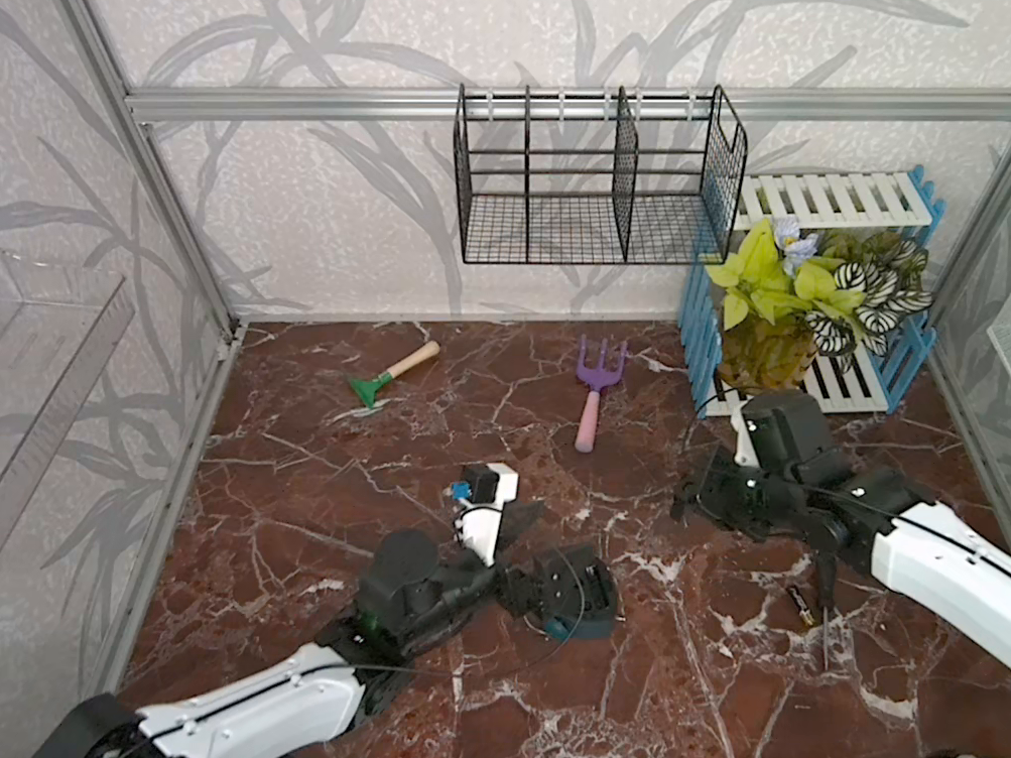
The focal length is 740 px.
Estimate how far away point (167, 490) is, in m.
1.083
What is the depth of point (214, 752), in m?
0.472
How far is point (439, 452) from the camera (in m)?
1.069
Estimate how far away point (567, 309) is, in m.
1.264
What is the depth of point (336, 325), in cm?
125.2
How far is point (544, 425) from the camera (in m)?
1.098
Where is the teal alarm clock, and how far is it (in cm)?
(574, 607), 87.4 cm
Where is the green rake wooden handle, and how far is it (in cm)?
(371, 388), 114.3 cm
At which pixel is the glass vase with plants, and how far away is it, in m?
(788, 292), 0.939 m
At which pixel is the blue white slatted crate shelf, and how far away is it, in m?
(847, 201), 0.990 m
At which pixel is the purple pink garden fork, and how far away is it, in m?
(595, 377), 1.155 m
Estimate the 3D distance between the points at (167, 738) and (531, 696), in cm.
46.7
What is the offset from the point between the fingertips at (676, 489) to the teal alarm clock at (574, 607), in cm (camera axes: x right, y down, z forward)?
-11.4, 14.5, 4.0
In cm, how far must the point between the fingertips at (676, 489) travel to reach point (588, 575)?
16.0
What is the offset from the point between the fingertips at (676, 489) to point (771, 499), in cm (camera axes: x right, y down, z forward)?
5.9, -1.3, -15.6
